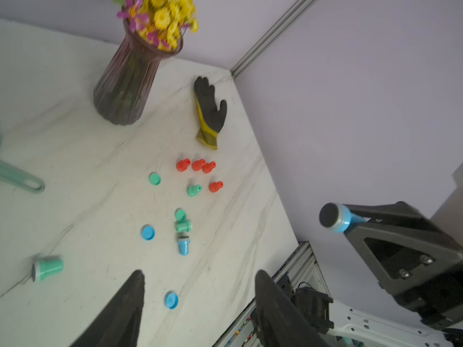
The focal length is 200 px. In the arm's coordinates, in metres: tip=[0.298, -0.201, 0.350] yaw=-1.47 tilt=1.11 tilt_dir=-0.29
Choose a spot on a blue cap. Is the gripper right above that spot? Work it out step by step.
Blue cap: pixel (148, 233)
Spot straight below the gripper: (84, 286)
Offset right in the image ≈ 0.093 m
Offset up in the image ≈ 0.090 m
Image right, in the arm's axes = (cos(yaw), sin(yaw)) = (cos(-1.47), sin(-1.47)) = (0.101, -0.995)
Image up, in the arm's axes = (-sin(yaw), cos(yaw)) = (0.995, 0.101)
Move = offset right × image right + offset up × image up = 0.093 × (0.101, -0.995) + 0.090 × (0.995, 0.101) = (0.099, -0.083) m
New position = tip + move = (0.298, -0.201) + (0.099, -0.083) = (0.397, -0.284) m
Distance to move = √(0.099² + (-0.083)²) = 0.129 m
Lined up (within 0.02 m)? 0.129 ≥ 0.02, so no
